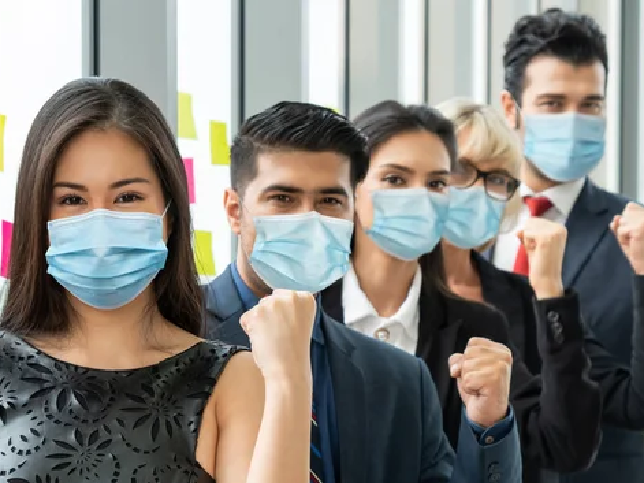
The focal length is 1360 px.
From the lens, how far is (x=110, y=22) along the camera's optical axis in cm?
303

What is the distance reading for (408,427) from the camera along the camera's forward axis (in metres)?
2.57

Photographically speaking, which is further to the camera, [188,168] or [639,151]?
[639,151]

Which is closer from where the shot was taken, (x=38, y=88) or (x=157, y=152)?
(x=157, y=152)

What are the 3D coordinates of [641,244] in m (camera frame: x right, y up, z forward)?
(0.80, -0.01, 3.37)

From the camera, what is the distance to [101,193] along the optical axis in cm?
209

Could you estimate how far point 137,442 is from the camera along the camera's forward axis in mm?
2046

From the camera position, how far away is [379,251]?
3.10 metres

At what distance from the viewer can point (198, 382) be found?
2117 mm

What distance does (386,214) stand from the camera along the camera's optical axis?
309 centimetres

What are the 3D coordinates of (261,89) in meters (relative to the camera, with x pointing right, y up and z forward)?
(-0.16, 0.40, 3.57)

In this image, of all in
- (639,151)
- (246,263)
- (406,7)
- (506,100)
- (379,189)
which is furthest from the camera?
(639,151)

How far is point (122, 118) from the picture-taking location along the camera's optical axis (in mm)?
2144

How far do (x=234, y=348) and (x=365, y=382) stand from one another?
1.45ft

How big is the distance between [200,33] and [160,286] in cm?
135

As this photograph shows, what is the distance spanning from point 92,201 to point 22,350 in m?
0.26

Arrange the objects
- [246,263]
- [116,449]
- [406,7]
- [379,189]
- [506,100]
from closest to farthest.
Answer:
[116,449], [246,263], [379,189], [506,100], [406,7]

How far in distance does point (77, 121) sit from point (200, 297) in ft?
1.18

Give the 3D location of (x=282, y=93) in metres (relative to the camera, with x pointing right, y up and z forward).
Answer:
(-0.10, 0.39, 3.59)

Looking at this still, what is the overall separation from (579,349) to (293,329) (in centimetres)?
137

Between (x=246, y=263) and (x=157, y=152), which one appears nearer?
(x=157, y=152)

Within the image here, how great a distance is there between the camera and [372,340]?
2634 mm

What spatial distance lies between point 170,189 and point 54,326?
0.95 feet
